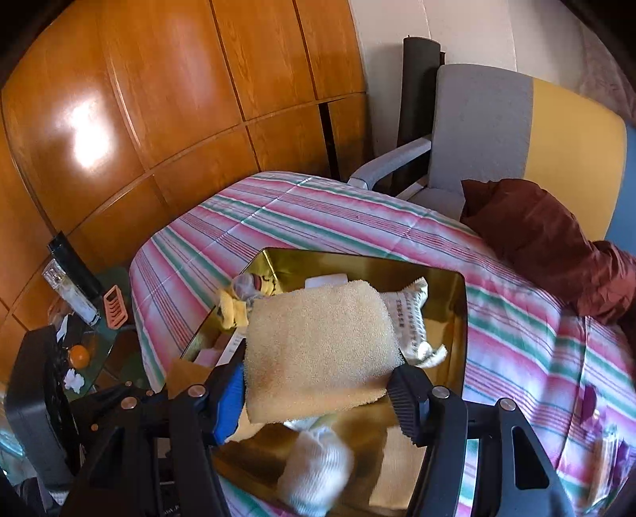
**the spot at (429, 115) or the spot at (486, 390) nearer to camera
(A) the spot at (429, 115)
(B) the spot at (486, 390)**
(B)

**From where this photo was taken, how far away is the spot at (238, 460)?
(A) 194mm
(B) 279mm**
(A)

**How much distance separates the camera from the spot at (245, 93)?
(A) 1098mm
(B) 677mm**
(B)

**Would you say the spot at (324, 339) is behind the spot at (198, 207), depth-wise, from the camera's view?
(A) Yes
(B) No**
(B)

**Is the spot at (314, 467) nearer than 250mm to the camera or not?
(A) Yes
(B) No**
(A)

